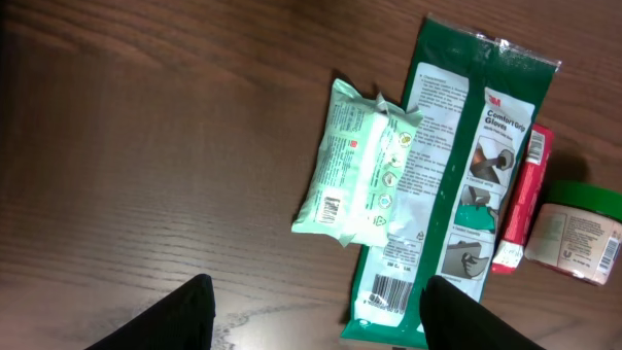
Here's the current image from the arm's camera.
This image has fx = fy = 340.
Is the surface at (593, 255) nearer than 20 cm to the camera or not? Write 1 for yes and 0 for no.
0

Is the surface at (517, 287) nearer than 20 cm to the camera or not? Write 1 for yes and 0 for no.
0

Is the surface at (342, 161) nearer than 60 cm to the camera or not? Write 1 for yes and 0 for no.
1

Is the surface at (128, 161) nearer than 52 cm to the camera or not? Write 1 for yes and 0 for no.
1

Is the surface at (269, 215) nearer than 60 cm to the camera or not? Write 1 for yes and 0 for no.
1

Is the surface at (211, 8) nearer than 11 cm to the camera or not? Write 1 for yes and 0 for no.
0

